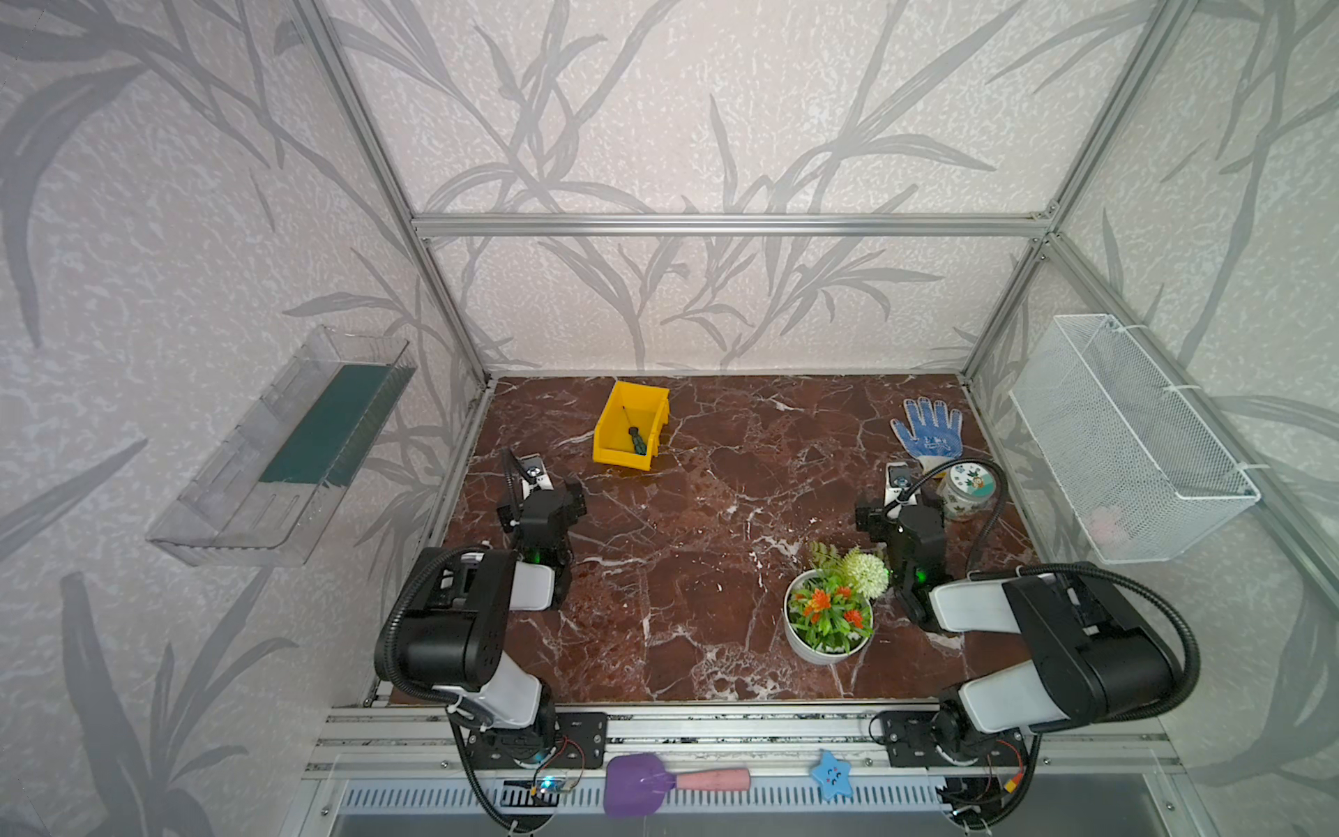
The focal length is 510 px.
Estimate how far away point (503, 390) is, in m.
1.215
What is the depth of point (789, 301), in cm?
113.6
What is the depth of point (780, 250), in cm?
103.5
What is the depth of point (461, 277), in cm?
106.5
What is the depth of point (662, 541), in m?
0.961
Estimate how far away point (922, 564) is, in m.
0.714
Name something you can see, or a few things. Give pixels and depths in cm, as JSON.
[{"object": "green handled screwdriver", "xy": [639, 445], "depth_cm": 106.9}, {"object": "white pot with flowers", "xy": [828, 608], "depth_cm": 69.0}, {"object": "white wire mesh basket", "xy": [1148, 478], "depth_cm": 63.8}, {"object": "yellow plastic bin", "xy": [628, 406], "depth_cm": 116.9}]
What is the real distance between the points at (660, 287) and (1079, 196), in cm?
79.1
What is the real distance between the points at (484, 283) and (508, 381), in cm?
24.7
